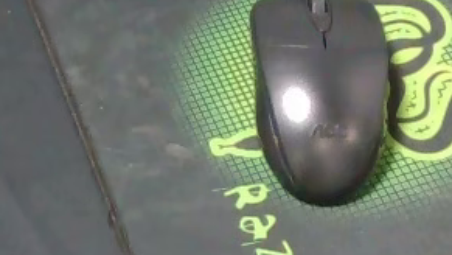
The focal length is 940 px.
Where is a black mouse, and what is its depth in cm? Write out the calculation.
Pixel: (322, 56)
Endpoints: (257, 100), (387, 92)
Apparent span = √((387 − 257)² + (100 − 92)²) = 130 px
Real span ≈ 5.3 cm
Depth = focal length × real span ÷ apparent span = 940 × 5.3 ÷ 130 = 38.3 cm
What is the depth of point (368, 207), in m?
0.401
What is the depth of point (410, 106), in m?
0.427
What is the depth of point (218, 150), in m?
0.421
